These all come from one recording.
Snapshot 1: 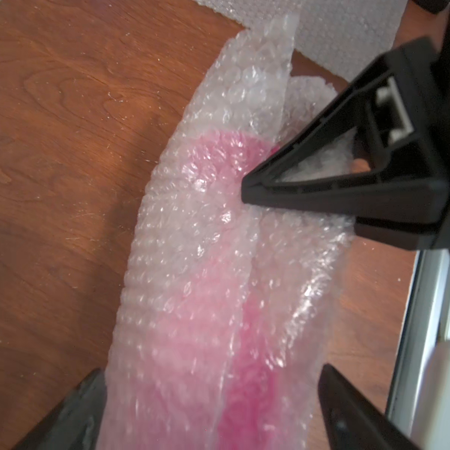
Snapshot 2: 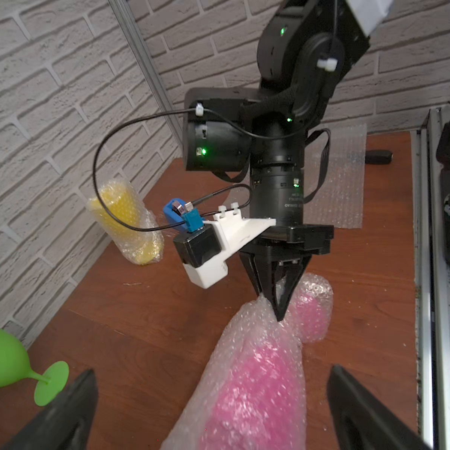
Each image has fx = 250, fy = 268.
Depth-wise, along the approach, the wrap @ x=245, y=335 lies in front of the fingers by 117mm.
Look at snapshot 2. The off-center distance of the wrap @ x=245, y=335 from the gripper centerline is 30mm right.
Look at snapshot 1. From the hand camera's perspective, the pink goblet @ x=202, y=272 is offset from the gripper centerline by 13mm up.
